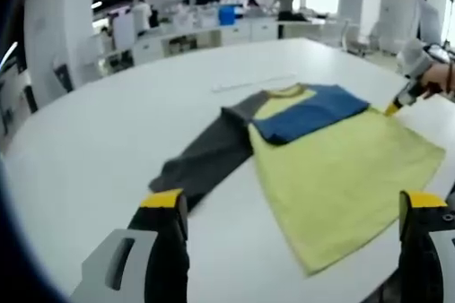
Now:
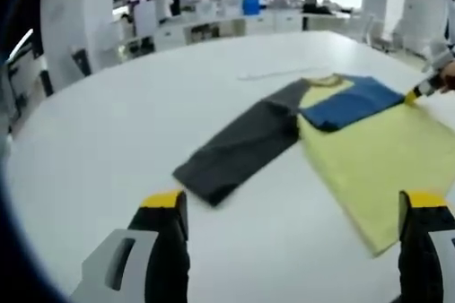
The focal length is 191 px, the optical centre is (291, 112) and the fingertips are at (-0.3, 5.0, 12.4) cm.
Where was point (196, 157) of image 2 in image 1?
[166, 170]
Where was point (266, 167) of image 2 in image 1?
[228, 177]
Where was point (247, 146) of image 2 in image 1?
[211, 157]
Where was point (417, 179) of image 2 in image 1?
[377, 190]
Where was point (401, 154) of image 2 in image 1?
[361, 164]
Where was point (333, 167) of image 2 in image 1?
[277, 182]
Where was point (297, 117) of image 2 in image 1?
[249, 131]
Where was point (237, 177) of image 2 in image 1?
[203, 188]
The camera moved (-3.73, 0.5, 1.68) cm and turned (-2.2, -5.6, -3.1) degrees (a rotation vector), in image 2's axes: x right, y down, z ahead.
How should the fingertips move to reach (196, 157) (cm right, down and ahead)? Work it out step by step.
Same point in image 1: (166, 170)
Lens distortion: too large to triangulate
Depth ≈ 26.6 cm
Right of the camera ≈ -14.8 cm
Down from the camera ≈ 7.0 cm
From the fingertips = (right, down, depth) − fingertips = (-14.8, 7.0, 26.6) − (-0.3, 5.0, 12.4) = (-14.5, 2.0, 14.2) cm
Between the fingers? no
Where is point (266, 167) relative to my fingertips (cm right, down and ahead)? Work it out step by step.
Same point in image 1: (228, 177)
Lens distortion: too large to triangulate
Depth ≈ 27.4 cm
Right of the camera ≈ -3.7 cm
Down from the camera ≈ 8.1 cm
From the fingertips = (right, down, depth) − fingertips = (-3.7, 8.1, 27.4) − (-0.3, 5.0, 12.4) = (-3.4, 3.1, 15.0) cm
Between the fingers? no
